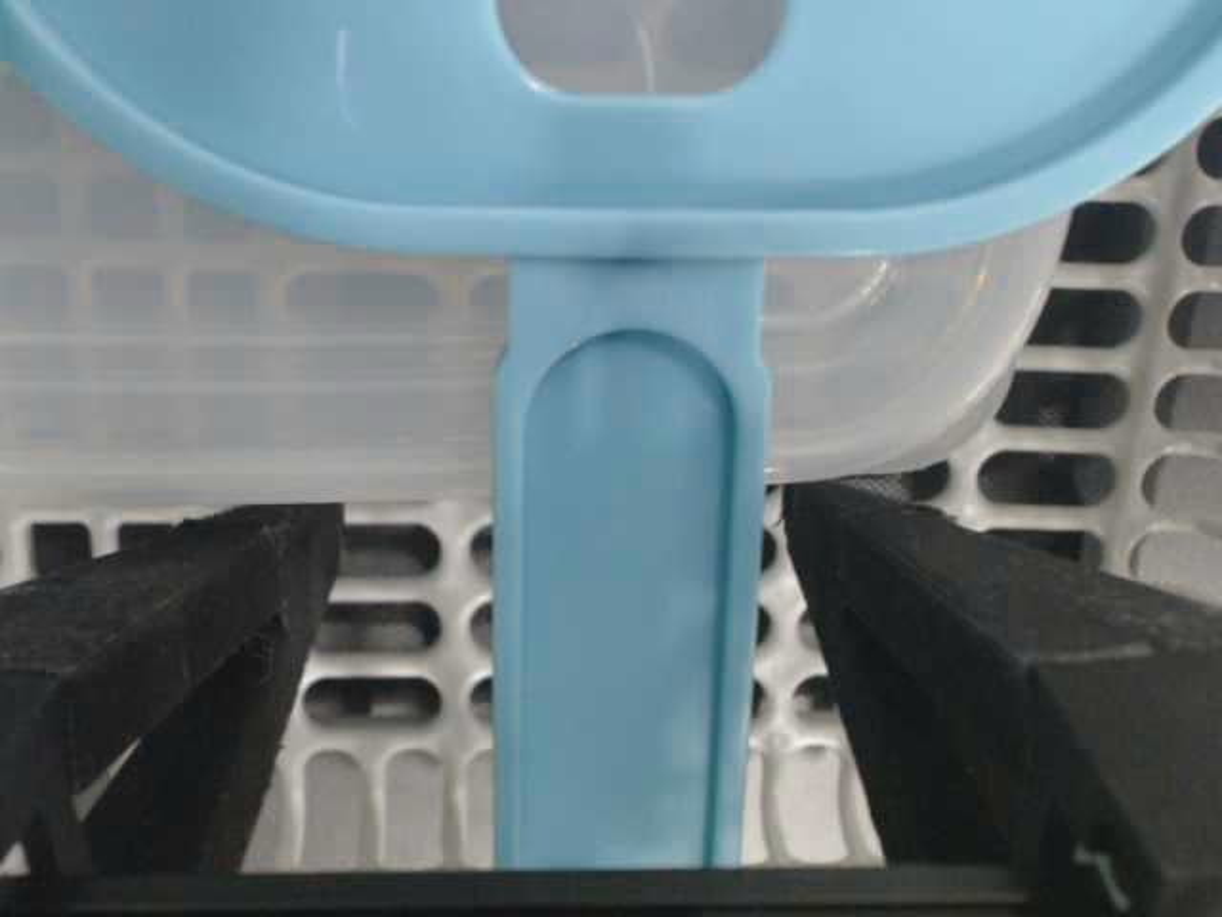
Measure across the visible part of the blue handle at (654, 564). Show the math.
Physical size ≈ 2.4 cm
Opposite edges: (495, 563), (755, 565)
Apparent size = √((755 - 495)² + (565 - 563)²) = 260 px
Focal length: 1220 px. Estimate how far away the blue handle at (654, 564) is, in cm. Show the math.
Depth = focal length · physical size / apparent size = 1220 · 2.4 / 260 = 11.3 cm
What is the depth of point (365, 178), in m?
0.106
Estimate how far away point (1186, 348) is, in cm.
20.1
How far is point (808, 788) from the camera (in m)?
0.220
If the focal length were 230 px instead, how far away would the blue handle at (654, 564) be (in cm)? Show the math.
Depth = focal length · physical size / apparent size = 230 · 2.4 / 260 = 2.1 cm
